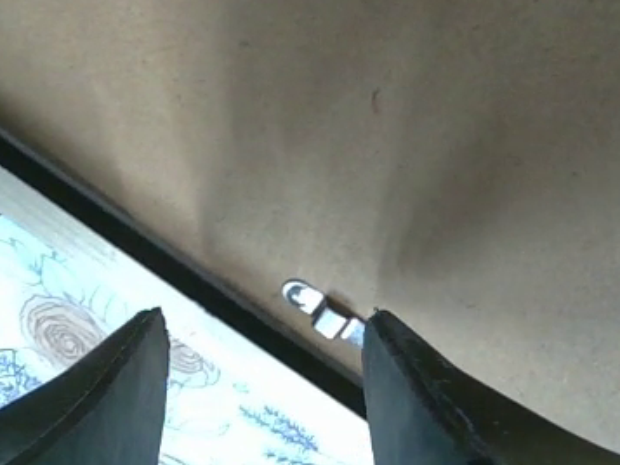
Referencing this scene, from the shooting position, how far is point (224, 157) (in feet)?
0.52

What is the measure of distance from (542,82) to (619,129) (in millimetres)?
15

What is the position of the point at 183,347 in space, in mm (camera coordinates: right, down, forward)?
(-36, 33, 212)

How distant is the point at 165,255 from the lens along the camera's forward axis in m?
0.18

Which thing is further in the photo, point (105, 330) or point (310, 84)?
point (105, 330)

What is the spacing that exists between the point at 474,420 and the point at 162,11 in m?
0.10

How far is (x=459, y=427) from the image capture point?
0.09 m

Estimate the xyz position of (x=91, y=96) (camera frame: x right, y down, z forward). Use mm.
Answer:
(-48, -30, 161)

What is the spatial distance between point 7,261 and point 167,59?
10.4 cm

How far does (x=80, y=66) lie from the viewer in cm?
15.8

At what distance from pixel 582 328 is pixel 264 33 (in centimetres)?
8.5

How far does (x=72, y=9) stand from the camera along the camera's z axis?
151 millimetres

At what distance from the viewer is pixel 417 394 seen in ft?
0.32

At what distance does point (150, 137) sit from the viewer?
0.16 m

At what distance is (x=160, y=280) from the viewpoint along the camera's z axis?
0.573 feet

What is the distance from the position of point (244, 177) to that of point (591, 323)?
0.249ft

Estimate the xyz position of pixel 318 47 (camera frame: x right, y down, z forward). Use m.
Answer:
(0.001, -0.034, 0.138)

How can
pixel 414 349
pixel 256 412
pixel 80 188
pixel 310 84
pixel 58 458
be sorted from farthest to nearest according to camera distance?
pixel 256 412 → pixel 80 188 → pixel 310 84 → pixel 414 349 → pixel 58 458

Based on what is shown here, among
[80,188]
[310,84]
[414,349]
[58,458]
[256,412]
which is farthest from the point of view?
[256,412]

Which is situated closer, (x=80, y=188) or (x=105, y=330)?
(x=80, y=188)

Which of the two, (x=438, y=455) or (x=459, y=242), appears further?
(x=459, y=242)

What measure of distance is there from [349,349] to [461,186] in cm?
5.3

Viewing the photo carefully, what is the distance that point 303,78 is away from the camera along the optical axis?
14.2 centimetres
